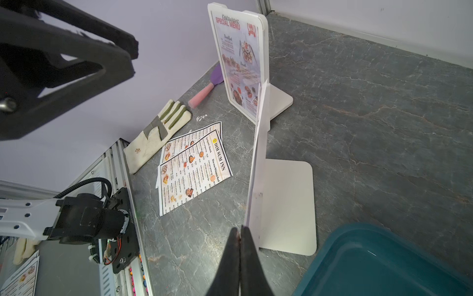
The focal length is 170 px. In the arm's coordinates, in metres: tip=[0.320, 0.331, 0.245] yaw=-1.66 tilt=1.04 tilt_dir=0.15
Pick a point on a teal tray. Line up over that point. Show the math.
Teal tray: at (365, 262)
Where the gripper would land: (289, 245)
Offset right in the image ~ 0.102 m
Offset up in the image ~ -0.020 m
Image right, in the arm's axes = (cos(yaw), sin(yaw)) = (cos(-1.66), sin(-1.66)) = (-0.089, -0.996)
Image up, in the arm's axes = (-sin(yaw), cos(yaw)) = (0.996, -0.089)
Move = offset right * image right + offset up * image up = 0.102 * (-0.089, -0.996) + (-0.020) * (0.996, -0.089) = (-0.029, -0.100) m
Target = tip + move = (0.320, 0.331) + (-0.029, -0.100) = (0.291, 0.231) m
Length of the move = sqrt((-0.029)**2 + (-0.100)**2) = 0.104 m
Lined up to begin with (within 0.02 m)? 0.104 >= 0.02, so no
